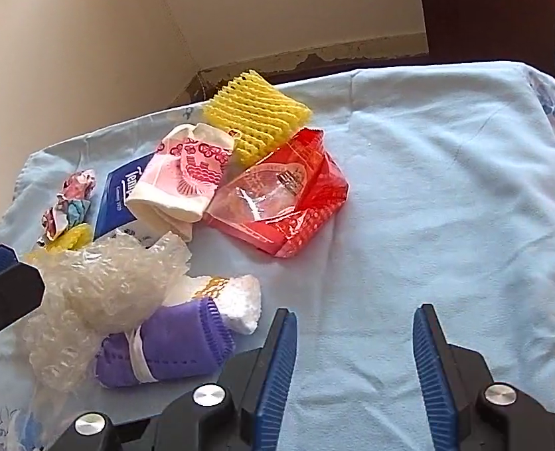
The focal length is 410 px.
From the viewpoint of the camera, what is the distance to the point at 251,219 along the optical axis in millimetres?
230

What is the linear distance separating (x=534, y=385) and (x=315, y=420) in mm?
92

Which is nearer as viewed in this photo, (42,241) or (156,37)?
(42,241)

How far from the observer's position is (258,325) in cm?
20.4

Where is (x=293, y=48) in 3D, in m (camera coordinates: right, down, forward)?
(0.038, -0.622, 1.352)

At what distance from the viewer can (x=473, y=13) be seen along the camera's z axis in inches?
16.72

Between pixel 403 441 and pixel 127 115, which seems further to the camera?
pixel 127 115

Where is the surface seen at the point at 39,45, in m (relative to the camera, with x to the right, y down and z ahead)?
(-0.664, -0.461, 0.888)

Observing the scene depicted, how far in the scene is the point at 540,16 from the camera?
0.385m

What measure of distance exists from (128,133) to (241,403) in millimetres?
355

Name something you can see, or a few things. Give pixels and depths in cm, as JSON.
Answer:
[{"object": "bubble wrap", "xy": [100, 293], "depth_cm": 18.1}]

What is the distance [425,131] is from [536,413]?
0.215m

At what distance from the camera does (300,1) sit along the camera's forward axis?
1189 mm

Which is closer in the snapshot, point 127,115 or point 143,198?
point 143,198

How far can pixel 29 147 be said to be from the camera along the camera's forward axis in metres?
0.907

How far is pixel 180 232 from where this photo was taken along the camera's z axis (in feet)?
0.831

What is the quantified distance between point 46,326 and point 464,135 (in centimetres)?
25.9

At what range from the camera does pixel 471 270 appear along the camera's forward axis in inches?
6.97
